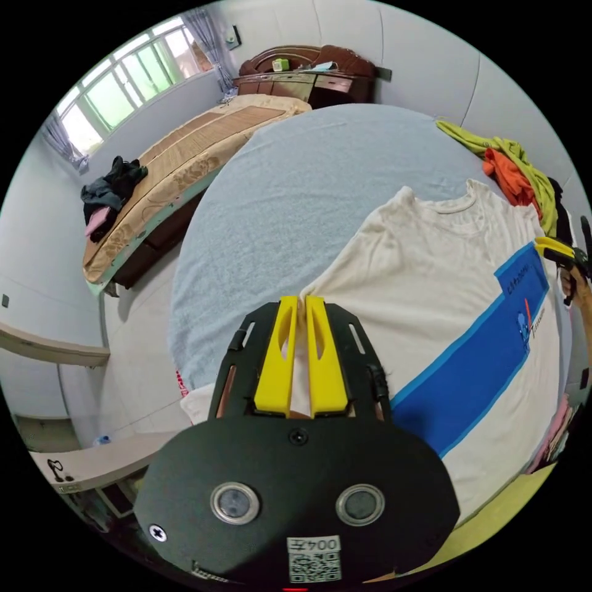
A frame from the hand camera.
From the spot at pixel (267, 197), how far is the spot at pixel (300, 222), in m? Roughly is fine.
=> 0.08 m
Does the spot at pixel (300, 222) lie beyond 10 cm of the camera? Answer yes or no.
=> yes
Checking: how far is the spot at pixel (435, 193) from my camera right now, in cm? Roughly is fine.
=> 22 cm
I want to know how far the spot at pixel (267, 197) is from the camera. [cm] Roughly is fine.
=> 24 cm
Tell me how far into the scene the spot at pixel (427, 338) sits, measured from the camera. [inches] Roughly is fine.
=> 7 in
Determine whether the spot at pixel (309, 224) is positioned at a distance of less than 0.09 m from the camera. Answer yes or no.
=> no
